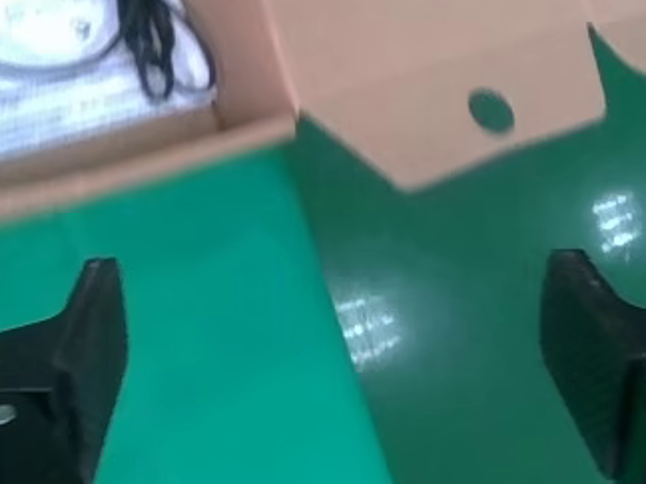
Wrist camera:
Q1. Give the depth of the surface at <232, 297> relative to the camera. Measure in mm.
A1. about 365 mm

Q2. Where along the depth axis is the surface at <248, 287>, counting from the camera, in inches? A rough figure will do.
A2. about 15 in

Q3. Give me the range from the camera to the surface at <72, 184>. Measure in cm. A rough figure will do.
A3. about 29 cm

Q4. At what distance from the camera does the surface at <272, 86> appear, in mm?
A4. about 348 mm

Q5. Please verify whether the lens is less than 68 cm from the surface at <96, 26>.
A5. yes

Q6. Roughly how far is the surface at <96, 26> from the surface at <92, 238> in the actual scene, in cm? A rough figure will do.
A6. about 9 cm

